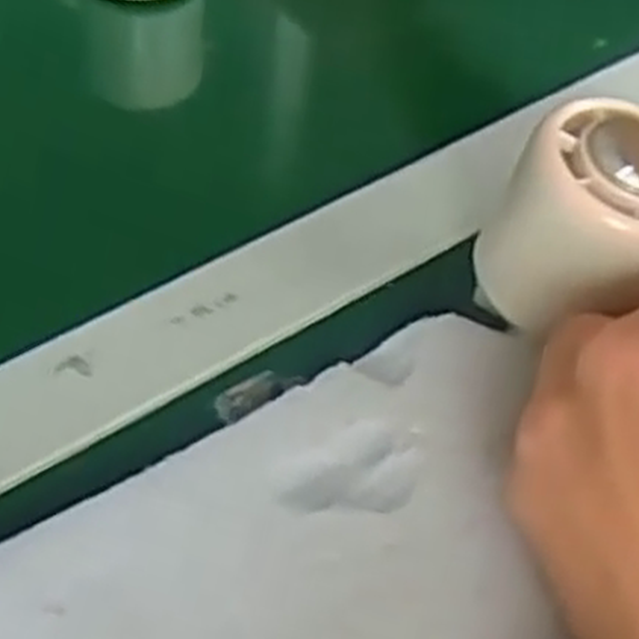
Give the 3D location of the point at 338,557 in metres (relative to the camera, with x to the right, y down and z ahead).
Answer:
(0.005, 0.062, 0.282)

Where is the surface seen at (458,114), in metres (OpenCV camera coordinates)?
(0.075, -0.111, 0.608)

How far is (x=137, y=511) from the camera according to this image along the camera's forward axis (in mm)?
282

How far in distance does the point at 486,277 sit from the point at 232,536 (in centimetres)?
11.9

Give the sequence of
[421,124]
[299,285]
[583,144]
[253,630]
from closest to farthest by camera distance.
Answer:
[253,630]
[583,144]
[299,285]
[421,124]

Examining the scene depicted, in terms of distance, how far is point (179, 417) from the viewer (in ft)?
1.05

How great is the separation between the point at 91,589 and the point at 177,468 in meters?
0.04

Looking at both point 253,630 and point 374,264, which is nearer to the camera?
point 253,630

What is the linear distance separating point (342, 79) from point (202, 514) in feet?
1.32

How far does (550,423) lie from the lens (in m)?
0.26

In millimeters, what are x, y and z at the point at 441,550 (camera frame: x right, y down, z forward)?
(32, 61, 285)

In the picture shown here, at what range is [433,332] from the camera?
336mm

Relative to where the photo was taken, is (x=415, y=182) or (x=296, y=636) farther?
(x=415, y=182)

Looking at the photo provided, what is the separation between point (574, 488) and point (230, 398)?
115 millimetres

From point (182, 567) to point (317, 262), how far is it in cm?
13.2

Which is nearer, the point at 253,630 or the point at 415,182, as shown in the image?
the point at 253,630

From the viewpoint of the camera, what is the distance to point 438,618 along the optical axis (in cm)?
27.4

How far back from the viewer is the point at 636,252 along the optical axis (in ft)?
0.99

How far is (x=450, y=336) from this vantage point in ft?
1.10

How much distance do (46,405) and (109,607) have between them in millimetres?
79

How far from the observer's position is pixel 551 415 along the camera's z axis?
0.848 ft

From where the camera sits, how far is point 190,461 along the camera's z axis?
0.29 metres

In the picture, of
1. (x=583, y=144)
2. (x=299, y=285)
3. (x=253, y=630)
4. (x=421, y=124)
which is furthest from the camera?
(x=421, y=124)
